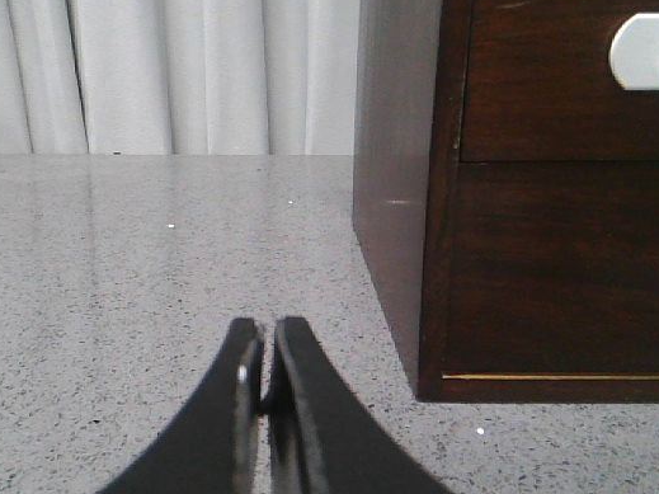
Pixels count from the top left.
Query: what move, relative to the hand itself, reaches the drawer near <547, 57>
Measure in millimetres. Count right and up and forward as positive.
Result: [+115, +31, +156]
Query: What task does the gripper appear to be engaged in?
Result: Possibly approaching a cabinet; the exact task is unclear
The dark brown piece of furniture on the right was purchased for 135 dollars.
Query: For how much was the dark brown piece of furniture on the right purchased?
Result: It was purchased for 135 dollars.
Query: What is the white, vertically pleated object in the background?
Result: A curtain
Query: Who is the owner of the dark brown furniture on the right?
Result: The photo cannot tell
